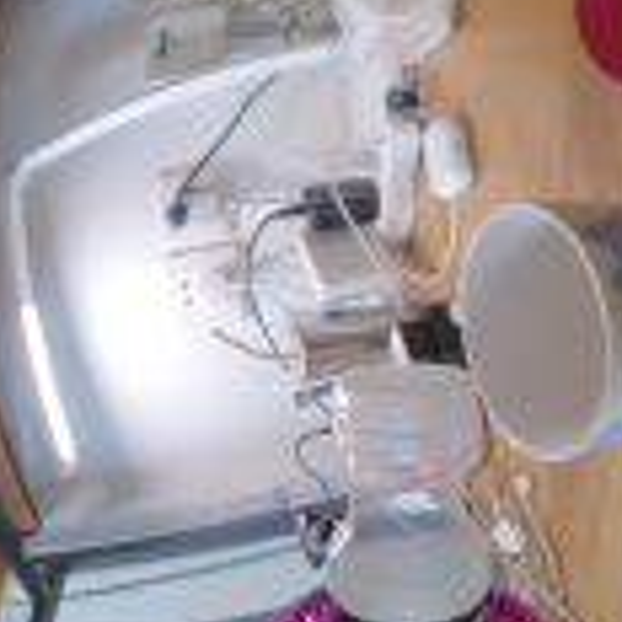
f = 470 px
Prompt: What's the z-distance of the pale floor @ x=99, y=227 from the camera?
Response: Maybe 0.276 m.

Prompt: What's the z-distance of the surface at x=554, y=286 from the camera?
Response: Maybe 0.092 m.

Prompt: What's the z-distance of the surface at x=501, y=571 from the camera?
Response: Maybe 0.176 m.

Prompt: What's the z-distance of the surface at x=131, y=313 from the camera?
Response: Maybe 0.288 m.

Prompt: What's the z-distance of the surface at x=270, y=163 from the camera?
Response: Maybe 0.284 m.

